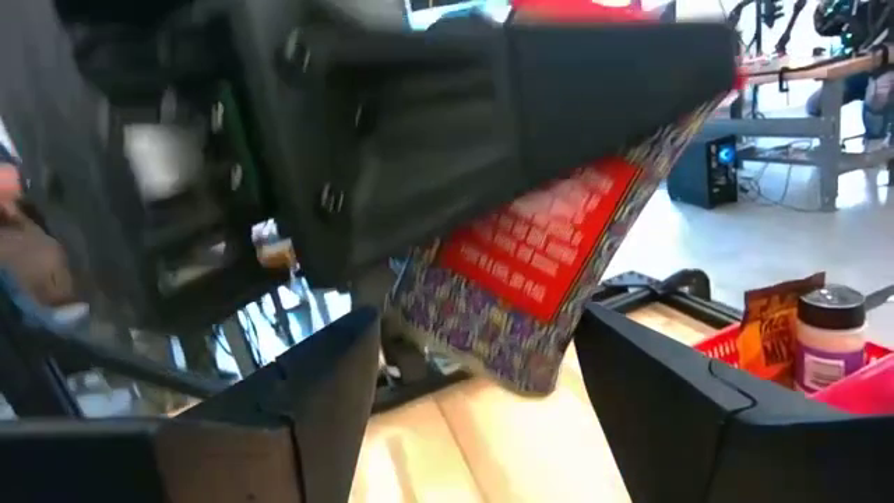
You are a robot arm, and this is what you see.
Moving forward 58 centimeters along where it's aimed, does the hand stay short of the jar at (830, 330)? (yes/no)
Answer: No.
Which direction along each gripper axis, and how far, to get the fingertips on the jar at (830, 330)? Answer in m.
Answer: Right: 0.313 meters, down: 0.140 meters and forward: 0.234 meters.
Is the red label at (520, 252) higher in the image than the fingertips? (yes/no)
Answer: Yes.
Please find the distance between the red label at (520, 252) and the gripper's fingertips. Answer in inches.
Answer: 1.0 inches.
